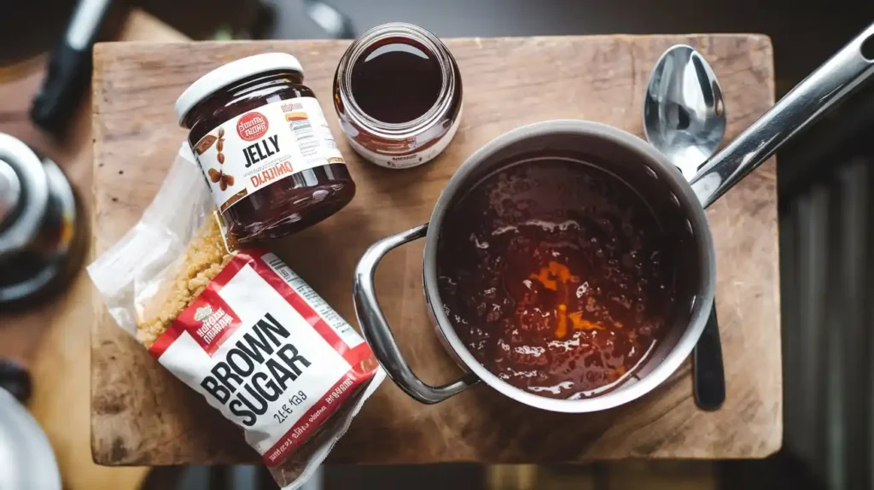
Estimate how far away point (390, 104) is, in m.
0.54
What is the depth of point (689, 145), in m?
0.61
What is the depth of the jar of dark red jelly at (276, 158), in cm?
52.1
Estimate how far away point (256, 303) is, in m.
0.56
